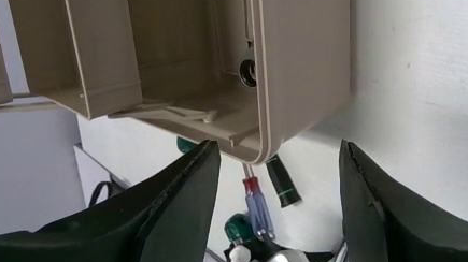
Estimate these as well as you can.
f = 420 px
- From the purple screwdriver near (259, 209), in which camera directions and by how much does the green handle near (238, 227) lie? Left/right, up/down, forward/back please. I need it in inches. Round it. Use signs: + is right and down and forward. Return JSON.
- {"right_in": -1, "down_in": 1, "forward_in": 0}
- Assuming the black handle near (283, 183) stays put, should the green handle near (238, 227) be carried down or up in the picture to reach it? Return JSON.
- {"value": "up"}
